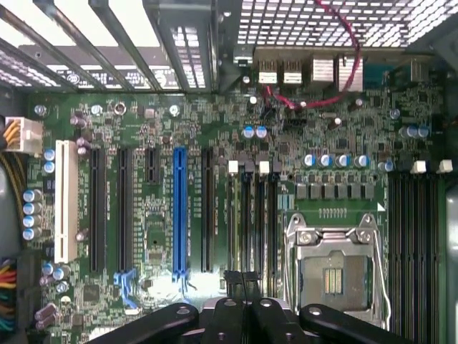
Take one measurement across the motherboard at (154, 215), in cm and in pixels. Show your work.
Physical size ≈ 27.0 cm
Opposite edges: (29, 219), (388, 210)
Apparent size = √((388 - 29)² + (219 - 210)²) = 359 px
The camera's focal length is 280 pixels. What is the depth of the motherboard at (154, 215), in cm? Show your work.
Depth = focal length × physical size / apparent size = 280 × 27.0 / 359 = 21.1 cm
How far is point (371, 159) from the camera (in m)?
0.220
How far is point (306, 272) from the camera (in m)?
0.213
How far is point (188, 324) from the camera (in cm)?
8.8
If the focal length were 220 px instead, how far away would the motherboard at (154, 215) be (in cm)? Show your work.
Depth = focal length × physical size / apparent size = 220 × 27.0 / 359 = 16.5 cm
